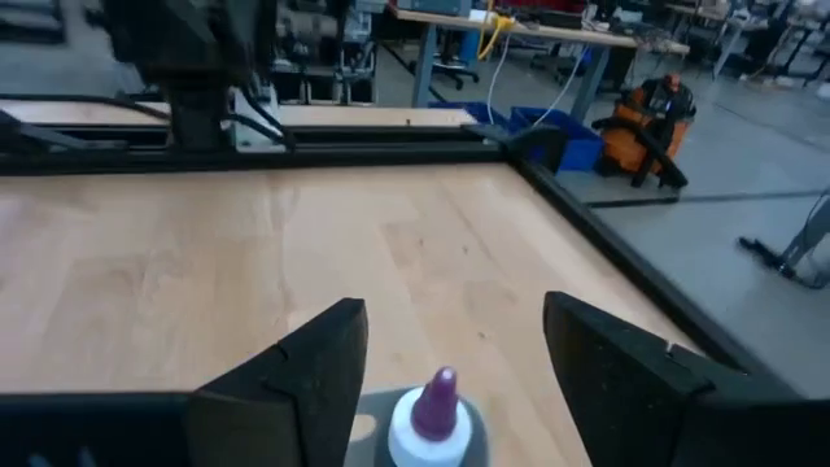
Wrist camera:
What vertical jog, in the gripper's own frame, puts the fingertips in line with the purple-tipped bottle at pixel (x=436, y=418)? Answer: down by 4.6 cm
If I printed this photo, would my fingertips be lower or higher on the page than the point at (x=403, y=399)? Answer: higher
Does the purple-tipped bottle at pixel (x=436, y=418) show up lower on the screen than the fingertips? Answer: yes
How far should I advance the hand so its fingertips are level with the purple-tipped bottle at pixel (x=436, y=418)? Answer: 0.9 cm
